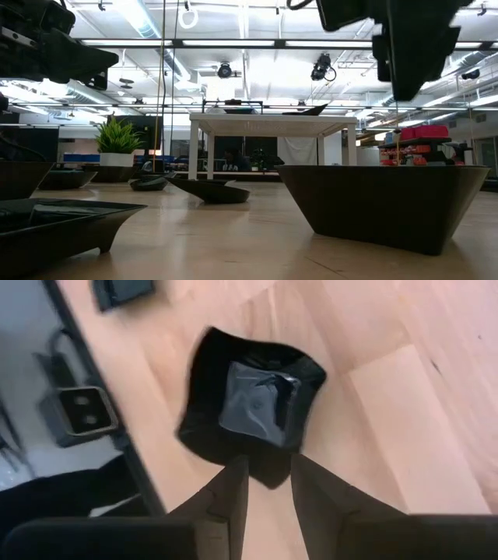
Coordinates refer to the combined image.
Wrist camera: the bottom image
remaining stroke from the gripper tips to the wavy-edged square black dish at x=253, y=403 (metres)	0.056
